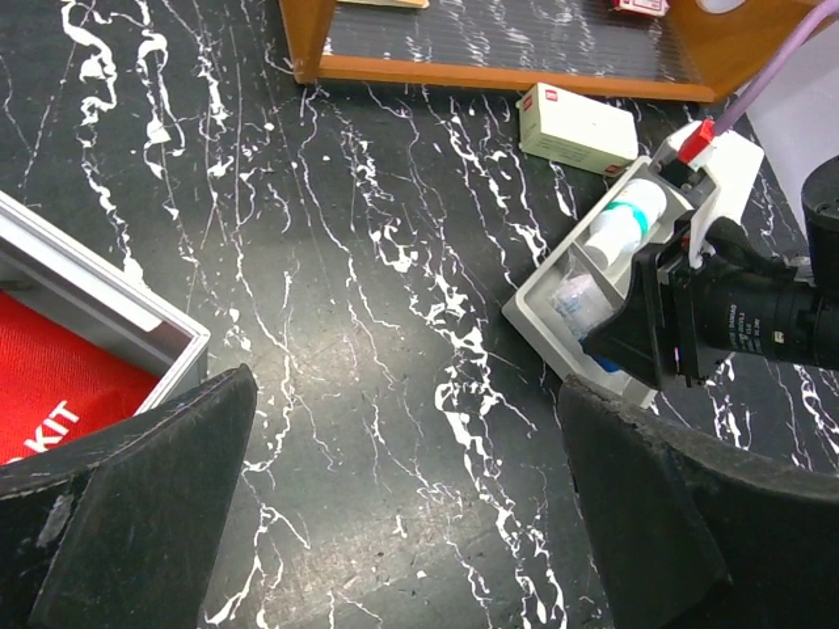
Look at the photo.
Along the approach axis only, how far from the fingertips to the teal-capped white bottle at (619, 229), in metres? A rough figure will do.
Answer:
0.26
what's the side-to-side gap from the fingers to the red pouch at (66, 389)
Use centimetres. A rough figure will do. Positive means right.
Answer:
-19
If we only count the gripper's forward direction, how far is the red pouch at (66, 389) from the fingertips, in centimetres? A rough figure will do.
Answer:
7
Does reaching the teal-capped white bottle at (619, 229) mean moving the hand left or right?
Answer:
right
